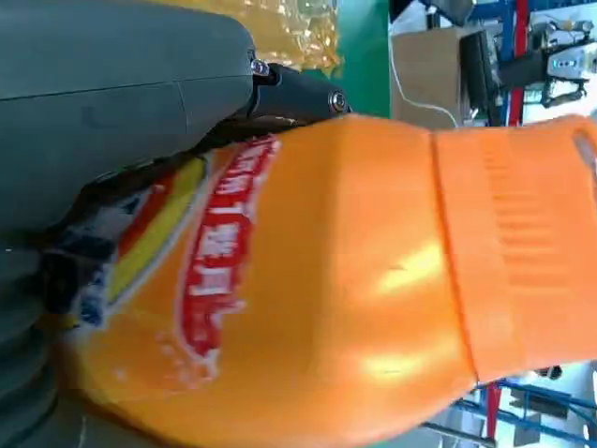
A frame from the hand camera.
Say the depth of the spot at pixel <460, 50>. 72.3 centimeters
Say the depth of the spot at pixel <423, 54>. 73.0 centimeters
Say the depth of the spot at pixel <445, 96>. 72.3 centimeters
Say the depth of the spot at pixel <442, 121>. 73.3 centimeters
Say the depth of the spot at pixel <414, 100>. 74.5 centimeters
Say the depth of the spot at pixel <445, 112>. 72.6 centimeters
